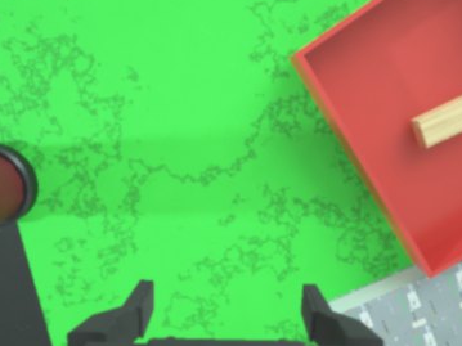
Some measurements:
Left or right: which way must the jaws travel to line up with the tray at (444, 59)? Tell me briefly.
Easy: right.
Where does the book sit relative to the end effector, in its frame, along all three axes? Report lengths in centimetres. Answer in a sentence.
Travel 24.1 cm right, 17.2 cm down and 26.2 cm forward.
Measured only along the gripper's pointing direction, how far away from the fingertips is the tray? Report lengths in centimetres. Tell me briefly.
29.2 cm ahead.
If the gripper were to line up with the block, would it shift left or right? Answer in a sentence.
The answer is right.
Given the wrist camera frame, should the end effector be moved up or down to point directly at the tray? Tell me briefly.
Up.
